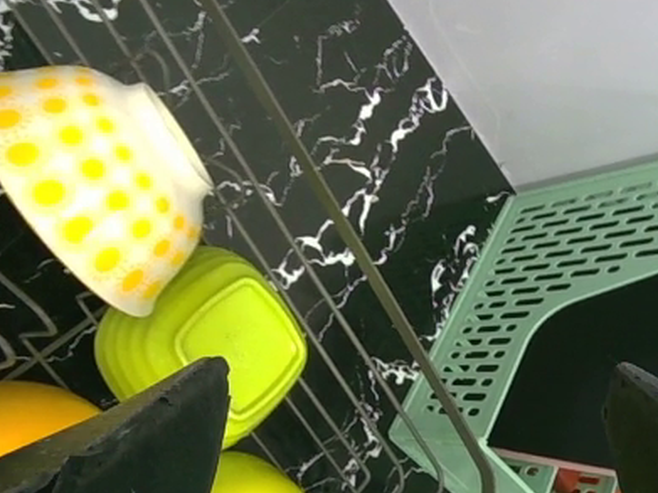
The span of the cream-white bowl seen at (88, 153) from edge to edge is 9.5 cm.
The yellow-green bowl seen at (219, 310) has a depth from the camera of 32.6 cm.
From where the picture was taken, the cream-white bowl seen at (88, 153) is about 24.3 cm away.
